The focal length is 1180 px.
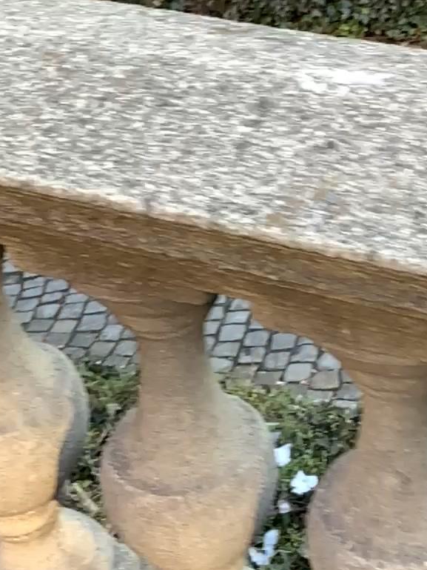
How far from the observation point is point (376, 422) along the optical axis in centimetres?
117

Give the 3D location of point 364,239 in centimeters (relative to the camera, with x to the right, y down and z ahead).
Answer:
(11, -3, 85)

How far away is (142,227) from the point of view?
95 centimetres

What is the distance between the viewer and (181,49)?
108 cm

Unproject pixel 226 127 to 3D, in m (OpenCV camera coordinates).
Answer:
(0.01, -0.13, 0.97)

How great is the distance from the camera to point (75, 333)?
14.9 feet

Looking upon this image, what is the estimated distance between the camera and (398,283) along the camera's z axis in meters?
0.86

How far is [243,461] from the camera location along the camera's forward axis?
1382mm

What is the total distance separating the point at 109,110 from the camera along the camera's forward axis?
1007 mm

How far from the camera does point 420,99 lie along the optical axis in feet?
3.20

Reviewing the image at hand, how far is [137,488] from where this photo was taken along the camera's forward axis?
1.32 meters

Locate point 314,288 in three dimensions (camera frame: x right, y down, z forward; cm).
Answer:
(8, 0, 93)
